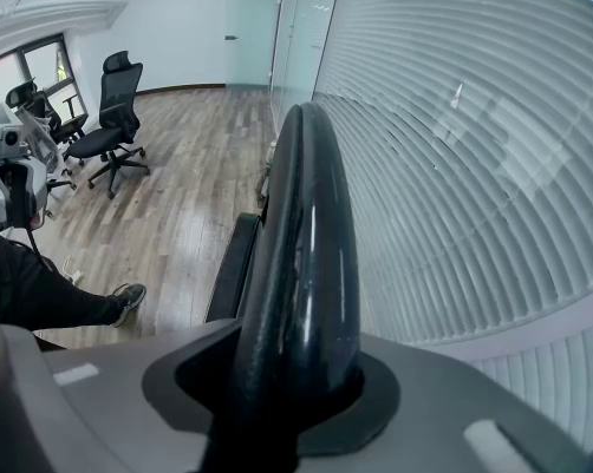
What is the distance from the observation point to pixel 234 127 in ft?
6.758

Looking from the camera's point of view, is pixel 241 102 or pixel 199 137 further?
pixel 241 102

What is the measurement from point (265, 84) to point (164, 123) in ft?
7.938

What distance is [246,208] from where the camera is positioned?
4.329ft

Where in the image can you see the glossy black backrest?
(310, 228)

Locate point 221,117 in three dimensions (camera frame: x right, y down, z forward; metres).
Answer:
(-1.097, -1.807, 2.226)

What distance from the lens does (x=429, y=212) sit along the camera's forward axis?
311mm

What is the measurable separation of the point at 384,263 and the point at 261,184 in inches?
47.26

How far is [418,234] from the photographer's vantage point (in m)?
0.336

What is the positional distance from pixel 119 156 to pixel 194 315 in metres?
1.745

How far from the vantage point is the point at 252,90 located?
3.255 meters

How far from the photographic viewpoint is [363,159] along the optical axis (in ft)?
1.679

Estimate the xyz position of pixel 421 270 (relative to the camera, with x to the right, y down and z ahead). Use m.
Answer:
(0.255, 0.070, 0.327)

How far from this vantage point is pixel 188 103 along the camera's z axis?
2514mm

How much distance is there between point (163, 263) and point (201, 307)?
1.288 ft

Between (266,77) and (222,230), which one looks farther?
(266,77)

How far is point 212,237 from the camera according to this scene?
44.17 inches

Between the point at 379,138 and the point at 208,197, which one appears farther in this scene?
the point at 208,197
